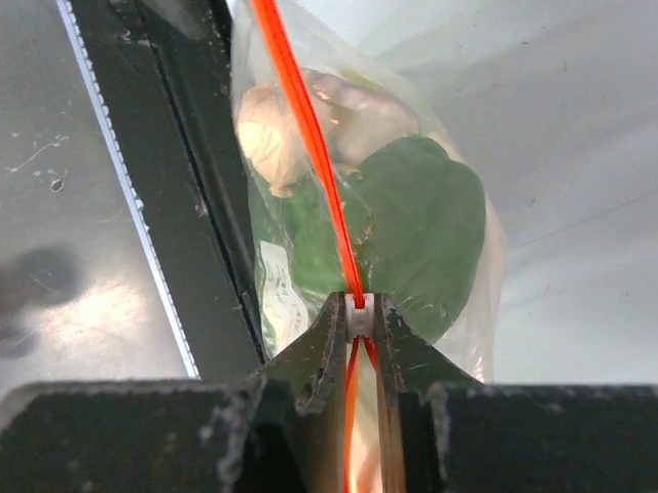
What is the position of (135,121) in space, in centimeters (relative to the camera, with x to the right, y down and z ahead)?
(-16.8, -10.9, 39.8)

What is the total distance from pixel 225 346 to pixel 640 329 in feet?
1.127

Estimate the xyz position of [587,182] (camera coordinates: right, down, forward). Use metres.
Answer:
(0.206, -0.051, 0.335)

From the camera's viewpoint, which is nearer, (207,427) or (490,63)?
(207,427)

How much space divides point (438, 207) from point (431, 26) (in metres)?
0.244

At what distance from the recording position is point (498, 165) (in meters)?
0.347

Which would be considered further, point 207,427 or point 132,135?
point 132,135

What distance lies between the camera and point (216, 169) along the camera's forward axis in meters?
0.389

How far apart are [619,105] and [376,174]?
10.76 inches

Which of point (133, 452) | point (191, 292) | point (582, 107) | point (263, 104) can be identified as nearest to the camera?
point (133, 452)

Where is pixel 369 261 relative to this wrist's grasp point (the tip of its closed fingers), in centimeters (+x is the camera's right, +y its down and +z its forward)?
(0.3, -1.2, 1.0)

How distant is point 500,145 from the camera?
346mm

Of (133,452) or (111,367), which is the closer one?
(133,452)

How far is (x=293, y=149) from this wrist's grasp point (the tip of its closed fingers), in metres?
0.071

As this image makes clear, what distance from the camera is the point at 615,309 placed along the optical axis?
33.4 centimetres

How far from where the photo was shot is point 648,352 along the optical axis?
331 millimetres

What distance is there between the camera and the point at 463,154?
351mm

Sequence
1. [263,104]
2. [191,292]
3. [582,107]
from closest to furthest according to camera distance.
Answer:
1. [263,104]
2. [582,107]
3. [191,292]

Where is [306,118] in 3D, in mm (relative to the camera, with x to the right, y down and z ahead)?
(-7, -39, 137)

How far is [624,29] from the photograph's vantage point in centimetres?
32.5

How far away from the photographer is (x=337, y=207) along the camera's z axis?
147mm

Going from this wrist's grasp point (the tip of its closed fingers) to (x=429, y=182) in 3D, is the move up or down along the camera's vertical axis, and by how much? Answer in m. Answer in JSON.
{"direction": "up", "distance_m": 0.044}

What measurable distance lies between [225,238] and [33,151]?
197 millimetres

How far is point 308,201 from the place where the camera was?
176mm

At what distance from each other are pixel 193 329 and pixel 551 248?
1.018 ft

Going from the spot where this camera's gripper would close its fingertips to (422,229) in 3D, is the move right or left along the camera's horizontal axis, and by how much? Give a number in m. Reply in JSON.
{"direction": "right", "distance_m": 0.024}

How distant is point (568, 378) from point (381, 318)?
1.006 feet
